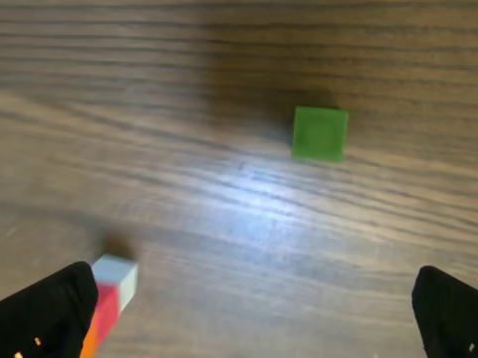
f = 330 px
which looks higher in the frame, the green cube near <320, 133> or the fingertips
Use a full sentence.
In the frame, the green cube near <320, 133> appears higher than the fingertips.

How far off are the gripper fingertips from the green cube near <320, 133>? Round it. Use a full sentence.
Measured at the fingertips, my distance to the green cube near <320, 133> is 9 centimeters.

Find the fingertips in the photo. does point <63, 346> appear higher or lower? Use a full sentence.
Point <63, 346> is lower in the photo.

